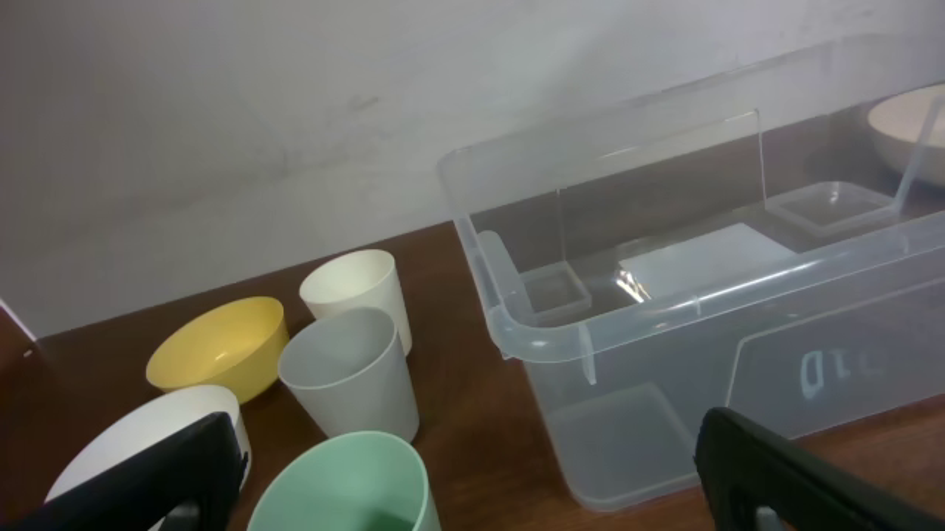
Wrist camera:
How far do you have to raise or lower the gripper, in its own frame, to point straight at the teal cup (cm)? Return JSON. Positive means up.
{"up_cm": -12.7}
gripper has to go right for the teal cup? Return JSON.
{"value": false}
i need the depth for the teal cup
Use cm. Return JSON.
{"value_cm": 23.3}
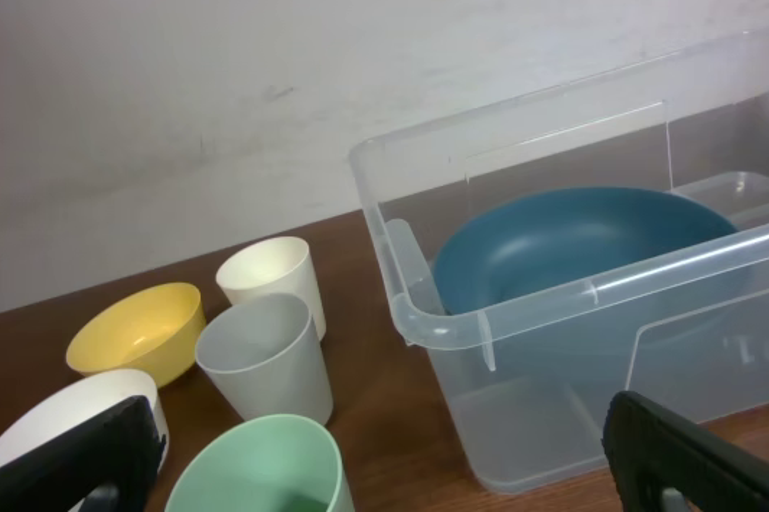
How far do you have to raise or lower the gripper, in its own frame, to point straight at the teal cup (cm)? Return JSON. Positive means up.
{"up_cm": -12.7}
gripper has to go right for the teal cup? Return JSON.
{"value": false}
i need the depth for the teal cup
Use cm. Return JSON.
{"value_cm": 23.3}
